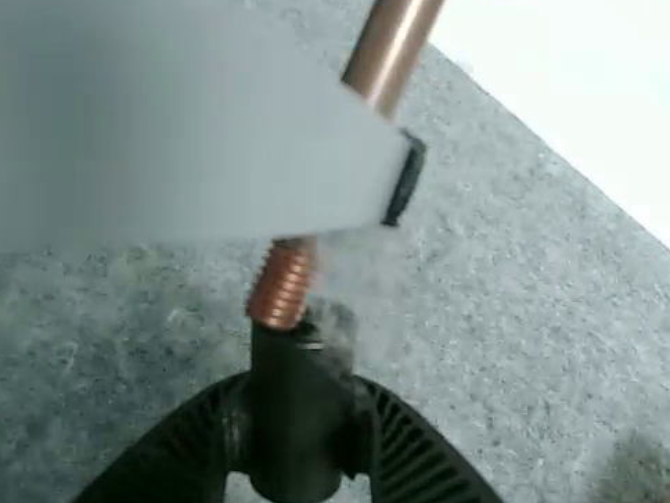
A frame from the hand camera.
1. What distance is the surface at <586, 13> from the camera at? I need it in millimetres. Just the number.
403
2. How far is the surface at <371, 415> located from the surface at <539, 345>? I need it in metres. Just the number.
0.212
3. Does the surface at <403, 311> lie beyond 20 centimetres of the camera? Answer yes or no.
Yes.
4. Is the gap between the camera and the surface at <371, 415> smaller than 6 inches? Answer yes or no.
Yes.
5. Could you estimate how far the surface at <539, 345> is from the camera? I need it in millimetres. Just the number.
302
